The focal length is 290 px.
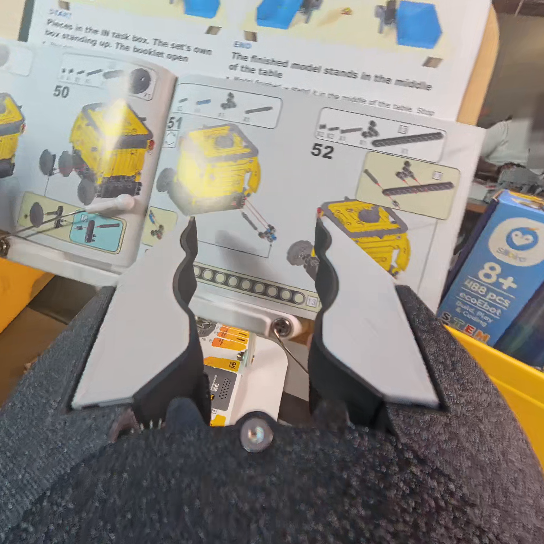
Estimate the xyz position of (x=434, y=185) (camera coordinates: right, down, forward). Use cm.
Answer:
(8.8, -4.9, 15.8)

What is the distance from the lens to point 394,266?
0.16 metres

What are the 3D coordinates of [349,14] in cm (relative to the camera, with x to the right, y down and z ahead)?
(4.5, -15.0, 15.6)

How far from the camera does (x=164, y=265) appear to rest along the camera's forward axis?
9.8 centimetres

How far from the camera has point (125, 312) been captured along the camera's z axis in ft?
0.26

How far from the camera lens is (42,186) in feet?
0.55

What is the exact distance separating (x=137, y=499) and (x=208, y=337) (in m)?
0.32

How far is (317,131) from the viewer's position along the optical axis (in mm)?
162

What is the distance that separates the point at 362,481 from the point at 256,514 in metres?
0.02

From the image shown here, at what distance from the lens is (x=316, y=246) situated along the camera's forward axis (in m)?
0.13

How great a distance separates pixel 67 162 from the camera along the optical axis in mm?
167

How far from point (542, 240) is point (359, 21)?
0.24 metres

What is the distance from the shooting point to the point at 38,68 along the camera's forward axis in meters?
0.17

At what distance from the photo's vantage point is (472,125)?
6.04 inches

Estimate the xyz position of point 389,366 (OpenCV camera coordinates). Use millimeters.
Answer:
(27, 21, 71)

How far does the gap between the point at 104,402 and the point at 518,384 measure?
337mm

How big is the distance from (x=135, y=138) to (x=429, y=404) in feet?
0.62

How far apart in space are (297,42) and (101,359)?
0.19 meters
